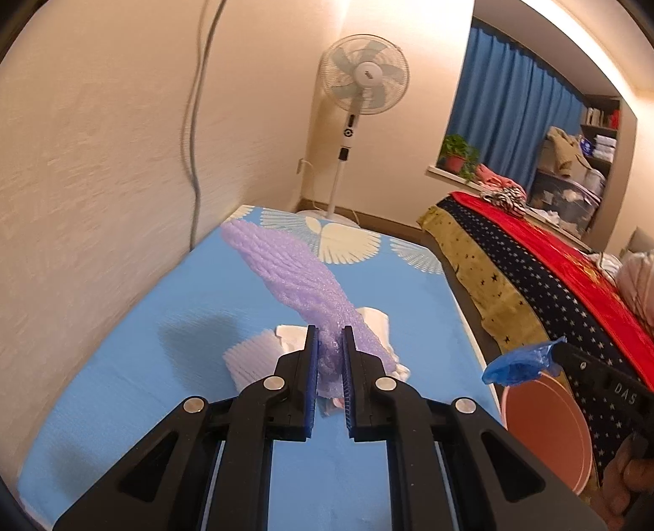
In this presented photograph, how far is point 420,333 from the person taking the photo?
34.7cm

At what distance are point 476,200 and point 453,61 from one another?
103.2 cm

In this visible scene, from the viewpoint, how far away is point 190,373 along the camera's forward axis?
0.216 m

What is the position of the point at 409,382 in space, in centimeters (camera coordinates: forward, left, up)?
(26.7, -9.4, -13.3)

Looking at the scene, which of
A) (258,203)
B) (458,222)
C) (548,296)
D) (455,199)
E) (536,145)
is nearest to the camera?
(548,296)

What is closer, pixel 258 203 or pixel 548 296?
pixel 548 296

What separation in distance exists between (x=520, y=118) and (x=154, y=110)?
9.029ft

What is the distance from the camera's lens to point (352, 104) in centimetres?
114.6

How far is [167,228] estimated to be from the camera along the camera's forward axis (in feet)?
1.041

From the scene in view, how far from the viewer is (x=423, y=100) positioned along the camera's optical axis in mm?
1277

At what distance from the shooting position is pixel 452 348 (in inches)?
12.72

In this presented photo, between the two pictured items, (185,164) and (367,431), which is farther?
(185,164)

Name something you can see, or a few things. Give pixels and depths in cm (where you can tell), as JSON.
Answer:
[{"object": "purple foam net", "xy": [288, 271]}, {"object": "wall", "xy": [98, 183]}, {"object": "blue mattress", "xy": [132, 365], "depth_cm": 19.4}, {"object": "blue plastic bag", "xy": [519, 366], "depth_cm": 16.1}]

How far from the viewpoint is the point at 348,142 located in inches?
49.59

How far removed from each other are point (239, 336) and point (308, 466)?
16.2cm

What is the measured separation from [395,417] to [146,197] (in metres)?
0.326

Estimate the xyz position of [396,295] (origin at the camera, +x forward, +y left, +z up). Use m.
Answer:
(0.421, -0.116, -0.049)

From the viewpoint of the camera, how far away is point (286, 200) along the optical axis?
121.4 centimetres
